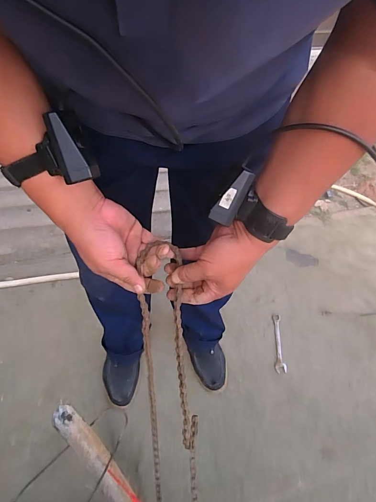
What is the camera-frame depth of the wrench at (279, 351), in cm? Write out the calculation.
Edges: (272, 314), (280, 373)
Real size across the line of sight ≈ 19.1 cm
Size in pixels = sqrt((280 - 272)^2 + (373 - 314)^2) = 60 px
Focal length ≈ 310 px
Depth = focal length * real size / size in pixels = 310 * 19.1 / 60 = 98.7 cm
